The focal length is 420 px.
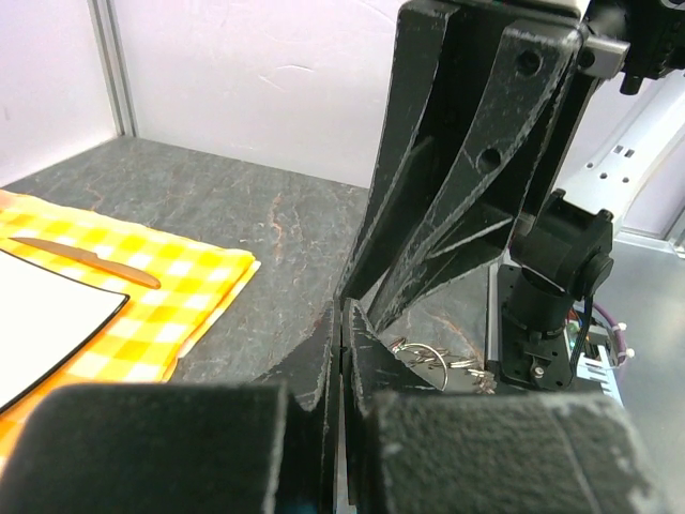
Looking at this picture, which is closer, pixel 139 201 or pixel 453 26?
pixel 453 26

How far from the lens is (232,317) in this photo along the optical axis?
442 millimetres

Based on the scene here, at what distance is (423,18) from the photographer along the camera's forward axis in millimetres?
145

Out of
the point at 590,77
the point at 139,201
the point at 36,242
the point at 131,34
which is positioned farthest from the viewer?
the point at 131,34

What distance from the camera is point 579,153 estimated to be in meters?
0.666

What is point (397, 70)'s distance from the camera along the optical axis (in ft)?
0.516

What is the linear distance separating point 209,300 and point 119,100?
58.1 cm

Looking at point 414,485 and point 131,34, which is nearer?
point 414,485

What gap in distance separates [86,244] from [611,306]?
656mm

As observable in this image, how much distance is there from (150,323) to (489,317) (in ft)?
1.199

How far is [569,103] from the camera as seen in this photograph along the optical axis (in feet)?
0.519

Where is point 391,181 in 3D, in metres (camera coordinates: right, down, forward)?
(0.017, -0.030, 0.165)

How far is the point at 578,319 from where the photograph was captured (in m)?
0.493

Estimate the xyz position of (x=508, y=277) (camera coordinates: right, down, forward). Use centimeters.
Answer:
(20.5, 2.5, 53.5)

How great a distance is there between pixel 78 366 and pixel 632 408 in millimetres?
513

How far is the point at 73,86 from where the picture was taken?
71.4 centimetres

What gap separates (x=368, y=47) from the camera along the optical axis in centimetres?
64.7
